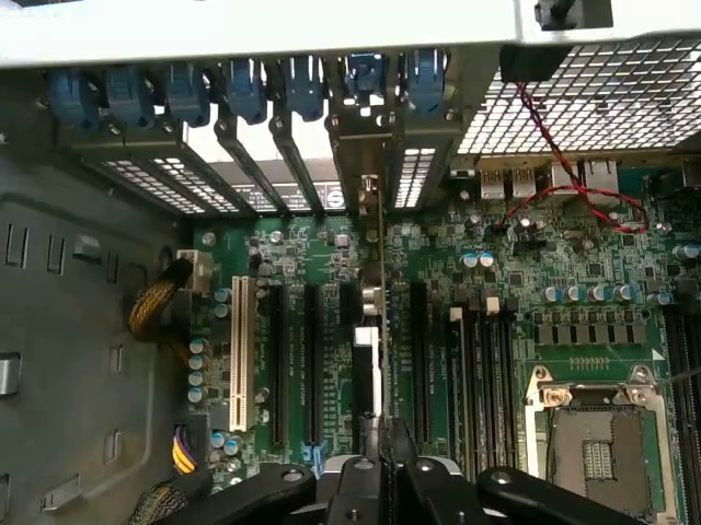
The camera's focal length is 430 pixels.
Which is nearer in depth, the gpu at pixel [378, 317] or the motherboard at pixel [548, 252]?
Of the motherboard at pixel [548, 252] and the gpu at pixel [378, 317], the one nearer the lens is the gpu.

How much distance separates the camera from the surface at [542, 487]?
Looking through the camera, the surface at [542, 487] is about 9.4 cm away.

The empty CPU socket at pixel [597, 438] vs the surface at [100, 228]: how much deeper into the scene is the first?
The extra depth of the empty CPU socket at pixel [597, 438] over the surface at [100, 228] is 4.8 cm.

